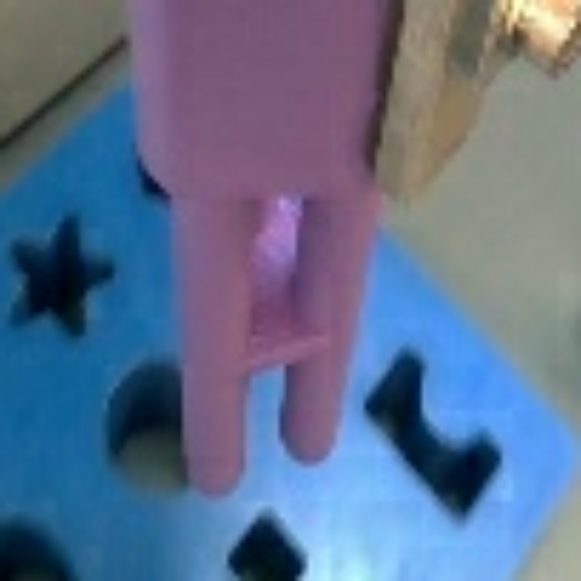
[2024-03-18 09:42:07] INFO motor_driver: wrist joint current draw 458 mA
> Which one is deeper in the image, the prongs at (270, 338) or the spot at pixel (578, 190)? Answer in a sentence.
It would be the spot at pixel (578, 190).
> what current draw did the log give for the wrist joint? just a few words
458 mA
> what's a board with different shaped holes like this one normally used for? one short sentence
it's normally used as a shape-sorting puzzle, where you fit matching pieces into the holes.
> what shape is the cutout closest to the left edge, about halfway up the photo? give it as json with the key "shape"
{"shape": "star"}
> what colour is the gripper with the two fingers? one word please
pink
